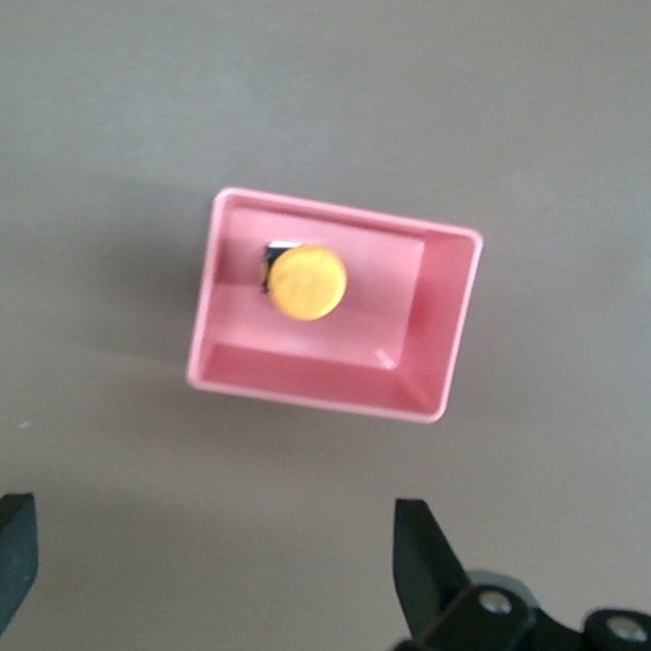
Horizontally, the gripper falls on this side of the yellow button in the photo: left
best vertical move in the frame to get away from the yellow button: down
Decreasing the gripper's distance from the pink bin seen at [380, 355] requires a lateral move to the right.
